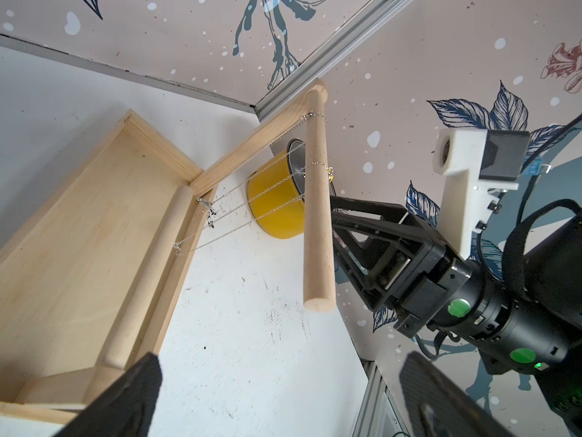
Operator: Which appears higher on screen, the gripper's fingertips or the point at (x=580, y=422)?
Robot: The gripper's fingertips.
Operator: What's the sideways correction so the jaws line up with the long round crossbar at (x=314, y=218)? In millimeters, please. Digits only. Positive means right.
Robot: +21
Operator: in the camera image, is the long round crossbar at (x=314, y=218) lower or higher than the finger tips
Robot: Higher.
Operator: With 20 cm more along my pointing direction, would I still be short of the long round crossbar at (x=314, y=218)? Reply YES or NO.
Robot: NO.
